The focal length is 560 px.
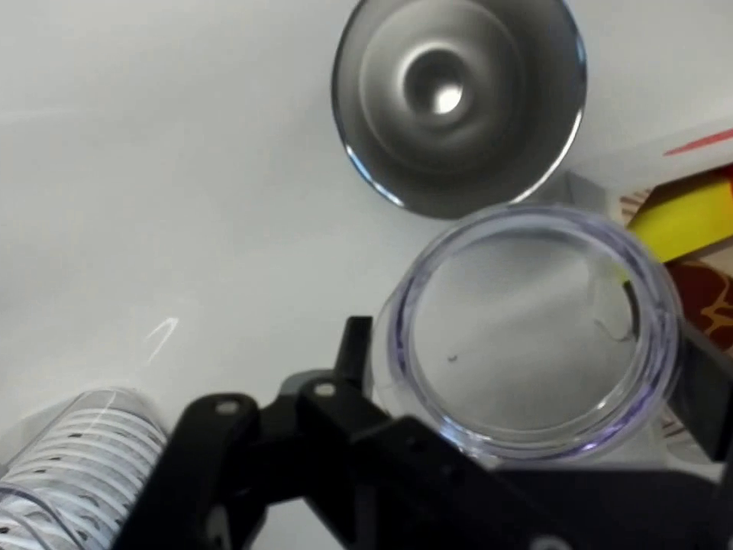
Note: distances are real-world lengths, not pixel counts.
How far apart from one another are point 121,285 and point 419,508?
0.28 m

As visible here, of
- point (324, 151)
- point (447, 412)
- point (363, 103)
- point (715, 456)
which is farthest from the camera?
point (324, 151)

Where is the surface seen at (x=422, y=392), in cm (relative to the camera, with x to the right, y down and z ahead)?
(1.6, 3.4, 16.2)

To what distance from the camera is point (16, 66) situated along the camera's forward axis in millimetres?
283

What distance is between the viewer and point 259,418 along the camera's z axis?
0.11 meters

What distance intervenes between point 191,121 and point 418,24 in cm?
12.1

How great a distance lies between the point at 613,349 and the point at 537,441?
0.04 m

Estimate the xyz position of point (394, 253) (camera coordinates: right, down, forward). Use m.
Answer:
(0.015, -0.011, 0.302)

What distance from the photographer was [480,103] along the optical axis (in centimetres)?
26.0

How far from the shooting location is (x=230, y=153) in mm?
290

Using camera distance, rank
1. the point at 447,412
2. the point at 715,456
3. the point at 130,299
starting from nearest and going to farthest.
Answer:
the point at 715,456 < the point at 447,412 < the point at 130,299

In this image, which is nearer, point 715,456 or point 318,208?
point 715,456

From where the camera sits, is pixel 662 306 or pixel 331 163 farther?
pixel 331 163

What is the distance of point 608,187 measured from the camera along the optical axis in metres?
0.23

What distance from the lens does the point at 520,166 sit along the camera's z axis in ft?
0.74

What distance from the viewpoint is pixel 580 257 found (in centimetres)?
15.3

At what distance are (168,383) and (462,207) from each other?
0.22 m

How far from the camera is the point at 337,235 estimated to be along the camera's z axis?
0.30m

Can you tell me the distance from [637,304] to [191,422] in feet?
0.38

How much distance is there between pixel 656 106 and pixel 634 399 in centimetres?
18.3

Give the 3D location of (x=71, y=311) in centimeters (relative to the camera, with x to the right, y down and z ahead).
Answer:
(-16.3, 2.0, 32.3)

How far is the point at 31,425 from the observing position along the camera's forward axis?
34.1 centimetres

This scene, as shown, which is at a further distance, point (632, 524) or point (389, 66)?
point (389, 66)
